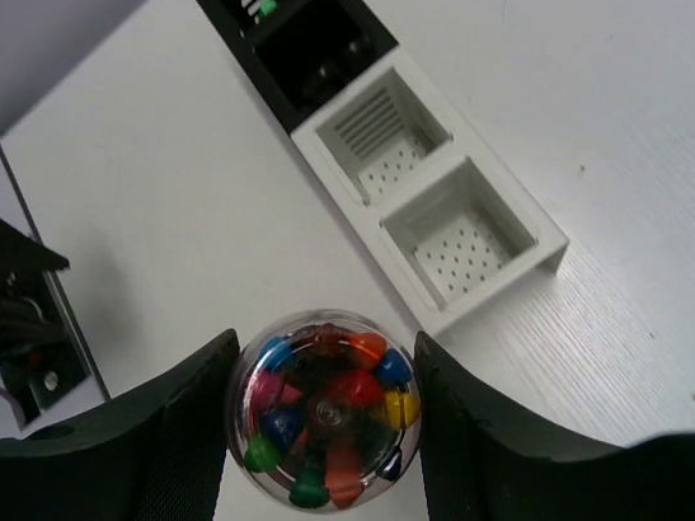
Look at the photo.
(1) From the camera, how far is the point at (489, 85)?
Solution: 48.2 cm
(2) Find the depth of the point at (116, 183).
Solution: 60.8 cm
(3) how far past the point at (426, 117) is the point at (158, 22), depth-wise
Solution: 25.8 cm
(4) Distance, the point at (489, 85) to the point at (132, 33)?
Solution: 45.9 cm
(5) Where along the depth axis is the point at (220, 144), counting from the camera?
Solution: 56.8 cm
